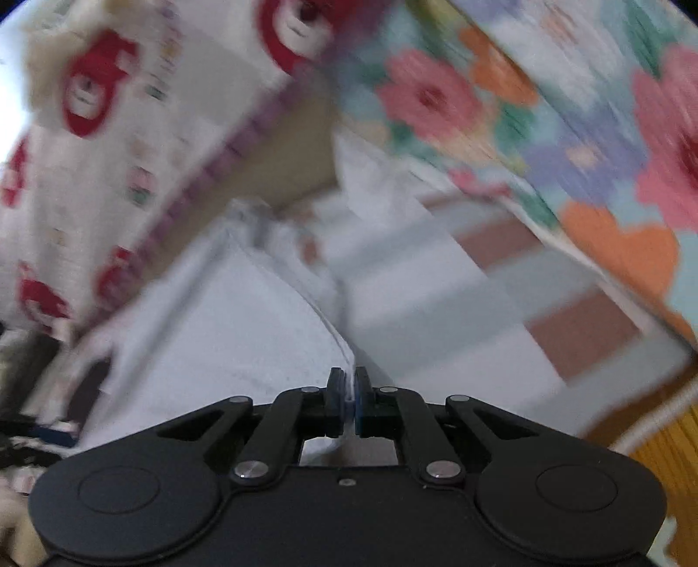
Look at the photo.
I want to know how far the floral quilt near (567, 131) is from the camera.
25.1 cm

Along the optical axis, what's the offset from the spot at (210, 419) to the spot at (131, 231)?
47.7 cm

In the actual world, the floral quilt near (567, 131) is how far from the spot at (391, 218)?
23.3 cm

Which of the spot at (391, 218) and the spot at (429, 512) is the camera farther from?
The spot at (391, 218)

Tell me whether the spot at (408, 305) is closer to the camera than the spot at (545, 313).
Nope

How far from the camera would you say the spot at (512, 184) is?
27.0 cm

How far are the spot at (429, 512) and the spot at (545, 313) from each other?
18.7 cm

